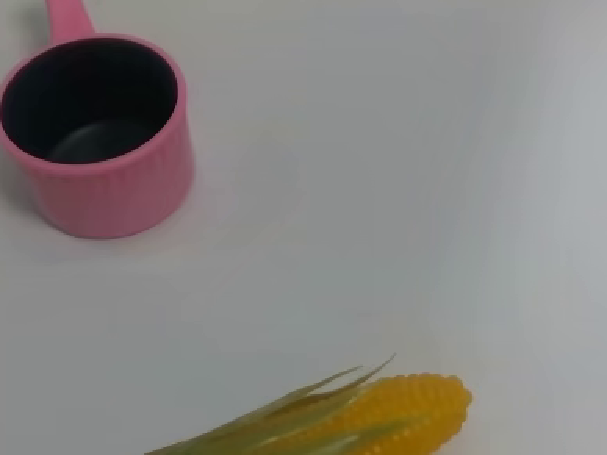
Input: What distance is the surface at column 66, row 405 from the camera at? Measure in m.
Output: Roughly 0.412m
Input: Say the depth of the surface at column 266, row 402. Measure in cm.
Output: Roughly 41.3cm
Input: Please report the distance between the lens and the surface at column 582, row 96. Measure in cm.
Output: Roughly 53.0cm
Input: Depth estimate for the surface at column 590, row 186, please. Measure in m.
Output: Roughly 0.489m
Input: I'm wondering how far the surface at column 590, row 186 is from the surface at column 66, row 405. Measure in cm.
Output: Roughly 27.8cm
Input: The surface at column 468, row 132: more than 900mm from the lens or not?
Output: No
